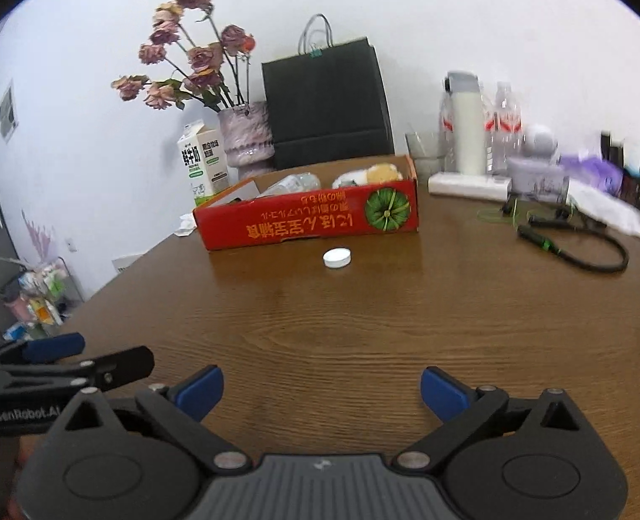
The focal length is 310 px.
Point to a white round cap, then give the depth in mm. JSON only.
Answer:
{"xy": [336, 257], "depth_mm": 344}

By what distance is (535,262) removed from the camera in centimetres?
27.7

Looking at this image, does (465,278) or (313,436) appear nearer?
(313,436)

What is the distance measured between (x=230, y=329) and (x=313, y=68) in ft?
1.837

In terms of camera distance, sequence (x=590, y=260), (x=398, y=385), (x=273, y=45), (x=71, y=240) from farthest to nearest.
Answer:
(x=71, y=240) > (x=273, y=45) > (x=590, y=260) > (x=398, y=385)

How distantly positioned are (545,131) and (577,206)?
0.278 m

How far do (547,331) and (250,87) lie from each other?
2.611ft

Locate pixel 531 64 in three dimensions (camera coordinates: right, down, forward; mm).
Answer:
(476, -469, 488)

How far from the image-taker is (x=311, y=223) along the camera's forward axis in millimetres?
417

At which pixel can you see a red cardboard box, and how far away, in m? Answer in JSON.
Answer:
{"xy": [308, 221], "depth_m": 0.415}

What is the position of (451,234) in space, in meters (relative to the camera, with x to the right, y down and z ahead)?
(0.165, -0.035, 0.369)

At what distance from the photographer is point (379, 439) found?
0.151 metres

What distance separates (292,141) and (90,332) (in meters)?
0.541

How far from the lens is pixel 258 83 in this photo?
698 mm

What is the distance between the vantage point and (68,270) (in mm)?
1396

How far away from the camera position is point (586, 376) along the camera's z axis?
0.142 meters

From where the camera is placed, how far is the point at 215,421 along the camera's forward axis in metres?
0.182

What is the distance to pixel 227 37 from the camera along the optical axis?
0.502 metres

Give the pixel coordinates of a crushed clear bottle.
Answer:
(296,183)

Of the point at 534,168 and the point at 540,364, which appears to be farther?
the point at 534,168
